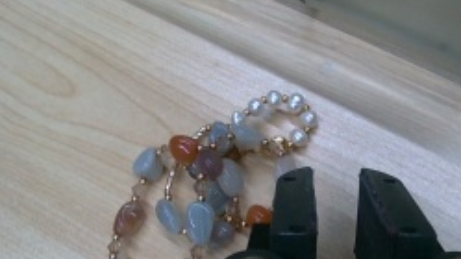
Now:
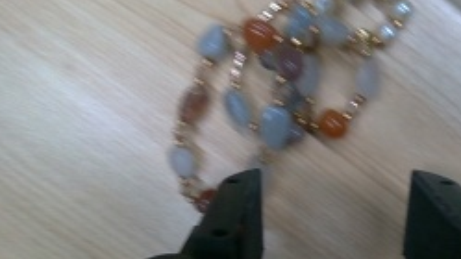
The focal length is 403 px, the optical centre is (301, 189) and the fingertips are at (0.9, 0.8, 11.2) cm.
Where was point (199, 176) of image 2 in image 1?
out of view
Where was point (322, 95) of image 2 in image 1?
[249, 196]
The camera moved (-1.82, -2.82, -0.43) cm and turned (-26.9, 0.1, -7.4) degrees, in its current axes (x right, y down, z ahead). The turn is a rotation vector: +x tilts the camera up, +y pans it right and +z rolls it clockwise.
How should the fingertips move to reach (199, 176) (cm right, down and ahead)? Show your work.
Same point in image 1: out of view, so can't triangulate
Estimated depth ≈ 11.8 cm
Right of the camera = (x - centre x) × depth / focal length = (199 - 301) × 11.8 / 403 = -3.0 cm
Down from the camera = (y - centre y) × depth / focal length = (176 - 189) × 11.8 / 403 = -0.4 cm
Offset = (right, down, depth) - fingertips = (-3.0, -0.4, 11.8) - (0.9, 0.8, 11.2) = (-3.9, -1.2, 0.6) cm
Between the fingers? maybe
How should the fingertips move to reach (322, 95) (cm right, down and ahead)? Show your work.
Same point in image 1: (249, 196)
Lens distortion: small
With the camera's turn undone = (249, 196) rotated by (26.9, -0.1, 7.4) degrees = (255, -14)
Shift in y = -14 - 95 = -109 px
Pixels from centre = -14 - 189 = -203 px
Depth = (focal length × move down - pixels from centre × move ahead) / shift = (403 × (-2.82) - (-203) × (-0.43)) / (-109) = (-1136.46 - 87.29) / (-109) = -1223.75 / (-109) = 11.2 cm
Right of the camera = (x - centre x) × depth / focal length = (322 - 301) × 11.2 / 403 = 0.6 cm
Down from the camera = (y - centre y) × depth / focal length = (95 - 189) × 11.2 / 403 = -2.6 cm
Offset = (right, down, depth) - fingertips = (0.6, -2.6, 11.2) - (0.9, 0.8, 11.2) = (-0.3, -3.4, 0.0) cm
Between the fingers? no
